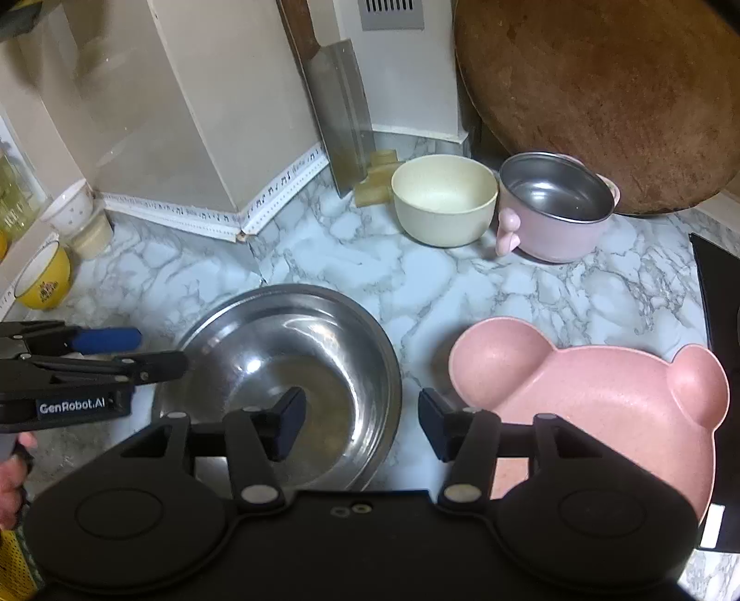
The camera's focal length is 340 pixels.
Prompt: What's the z-distance of the cream bowl seen at (443, 203) from the camera?
Response: About 15.4 inches.

Prompt: Could you figure out which of the round wooden board seen at (600, 91) and the cleaver seen at (341, 116) is farther away?
Response: The cleaver.

Prompt: How far is the pink bear-shaped plate seen at (600, 407) from me, looking through this camera?
Response: About 7.8 inches.

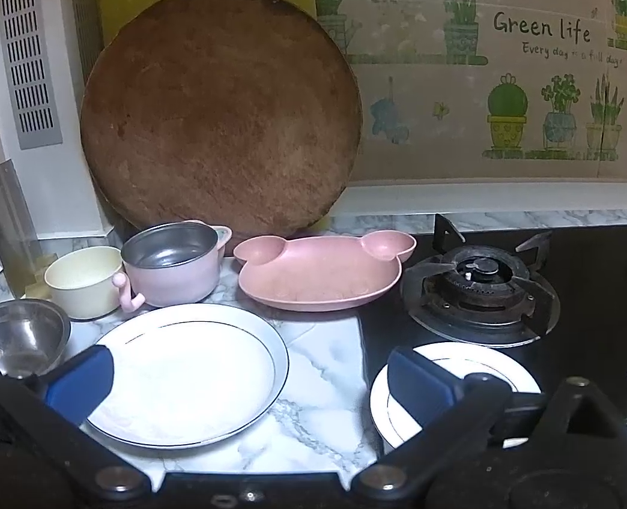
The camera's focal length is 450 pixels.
Prompt: What's the z-distance of the black gas stove seen at (563, 305) from the camera?
Response: About 19.4 inches.

Prompt: Could you figure out which of the surface at (0, 191) and the large white plate seen at (191, 371) is farther away?
Response: The surface at (0, 191).

Prompt: How far is the surface at (489, 12) from me, looking through this camera?
Response: About 24.2 inches.

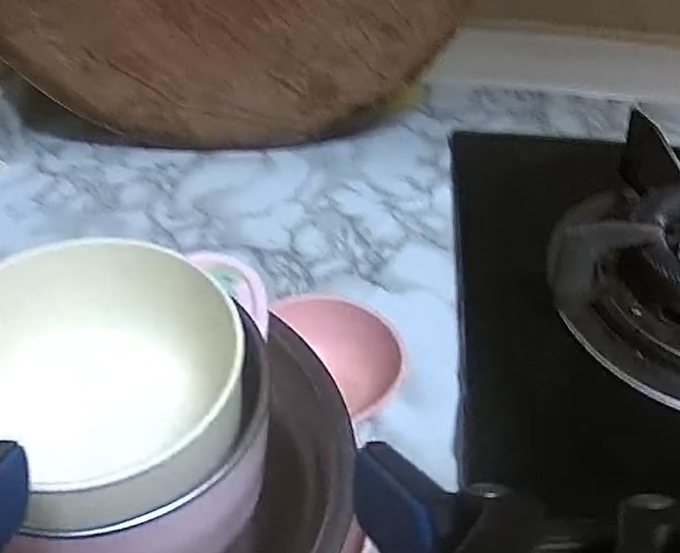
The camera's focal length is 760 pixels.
Prompt: What's the z-distance of the pink bowl seen at (137, 551) from the camera?
Response: About 8.4 inches.

Prompt: Could you figure out which of the surface at (170, 495) and the surface at (333, 507) is farther away?
Response: The surface at (333, 507).

Prompt: How far is the surface at (140, 546) from me, looking through this camera?
Response: About 8.4 inches.

